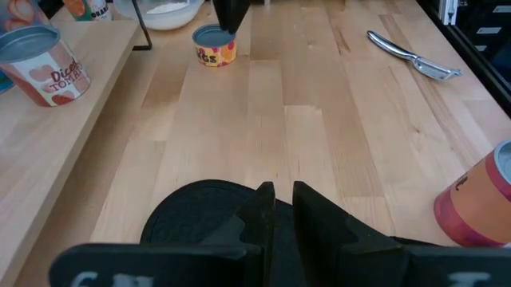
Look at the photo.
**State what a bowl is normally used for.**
Holding food

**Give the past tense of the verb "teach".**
Taught

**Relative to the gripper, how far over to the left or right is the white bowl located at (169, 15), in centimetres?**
15.7cm left

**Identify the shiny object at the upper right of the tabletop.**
It is a metal kitchen utensil.

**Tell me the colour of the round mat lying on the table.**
The round mat is black.

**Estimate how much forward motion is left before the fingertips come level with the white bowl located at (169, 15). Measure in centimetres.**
37.5cm

